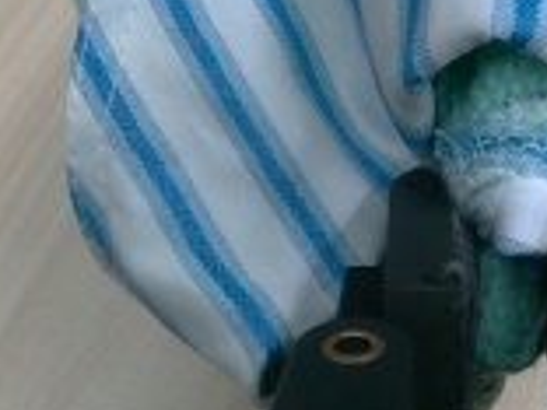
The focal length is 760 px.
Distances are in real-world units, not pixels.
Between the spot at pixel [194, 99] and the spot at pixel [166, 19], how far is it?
About 1.1 centimetres
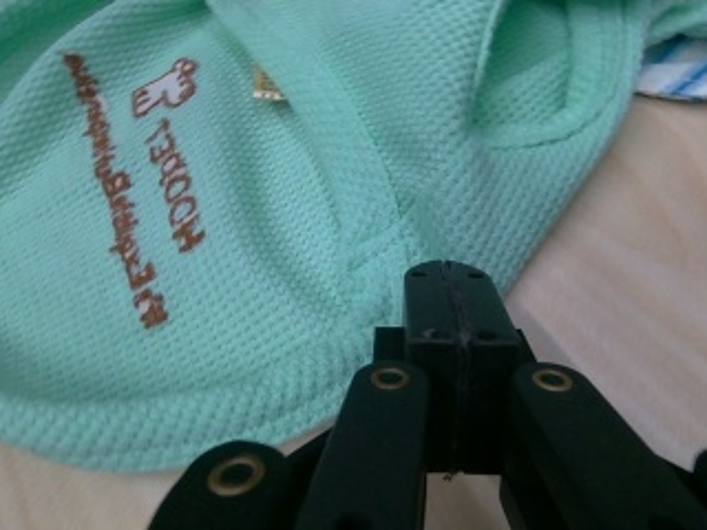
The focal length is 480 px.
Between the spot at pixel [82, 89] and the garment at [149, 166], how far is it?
About 4.7 centimetres
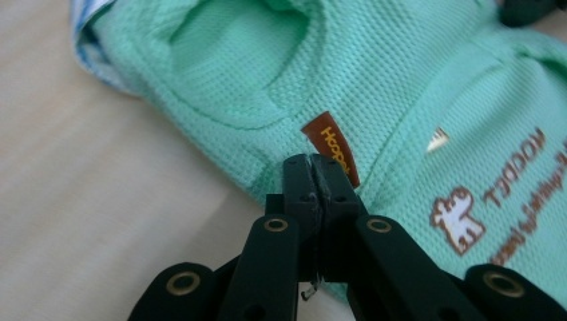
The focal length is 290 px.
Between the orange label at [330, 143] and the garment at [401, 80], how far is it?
About 4.0 centimetres
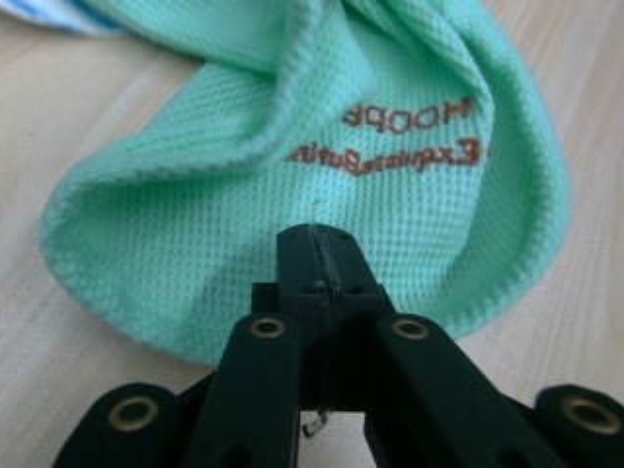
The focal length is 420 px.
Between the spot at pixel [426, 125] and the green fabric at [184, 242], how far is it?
About 6.8 centimetres
